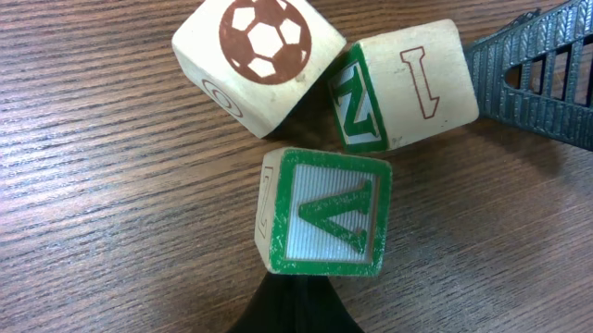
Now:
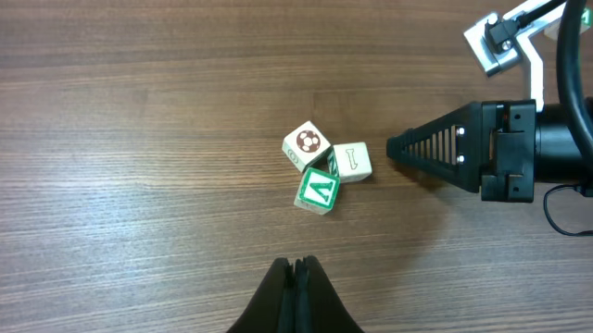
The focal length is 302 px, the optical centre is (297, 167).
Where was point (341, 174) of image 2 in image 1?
[394, 139]
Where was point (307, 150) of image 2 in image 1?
[267, 75]
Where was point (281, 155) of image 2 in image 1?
[188, 96]
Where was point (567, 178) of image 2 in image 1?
moved
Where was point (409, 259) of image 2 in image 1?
[528, 287]
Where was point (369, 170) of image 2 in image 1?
[471, 115]
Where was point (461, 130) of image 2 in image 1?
out of view
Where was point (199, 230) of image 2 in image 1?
out of view
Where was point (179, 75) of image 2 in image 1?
out of view
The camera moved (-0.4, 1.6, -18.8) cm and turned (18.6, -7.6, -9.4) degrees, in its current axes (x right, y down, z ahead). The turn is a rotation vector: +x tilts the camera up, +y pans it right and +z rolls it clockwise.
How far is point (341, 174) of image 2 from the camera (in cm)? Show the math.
Match in image 1: (394, 139)
Lens distortion: small
With the camera's turn undone = (394, 139) rotated by (-18.6, 7.6, 9.4) degrees = (440, 261)
Shift in x = 440 - 341 = 99 px
Pixels from centre = 440 - 297 = 143 px
Depth = (focal length × move right - pixels from centre × move ahead) / shift = (302 × (-0.4) - 143 × (-18.8)) / 99 = (-120.8 - (-2688.4)) / 99 = 2567.6 / 99 = 25.9 cm
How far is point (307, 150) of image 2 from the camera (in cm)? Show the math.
Match in image 1: (267, 75)
Lens distortion: small
With the camera's turn undone = (267, 75) rotated by (-18.6, 7.6, 9.4) degrees = (315, 175)
Shift in y = 175 - 150 = 25 px
Pixels from centre = 175 - 167 = 8 px
Depth = (focal length × move down - pixels from centre × move ahead) / shift = (302 × 1.6 - 8 × (-18.8)) / 25 = (483.2 - (-150.4)) / 25 = 633.6 / 25 = 25.3 cm
